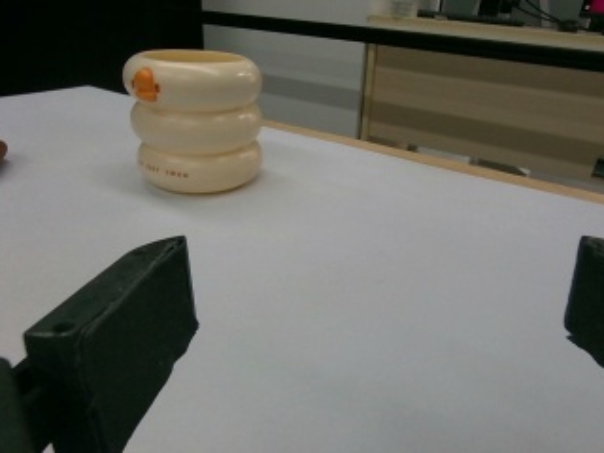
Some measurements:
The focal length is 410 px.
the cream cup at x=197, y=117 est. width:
9.9cm
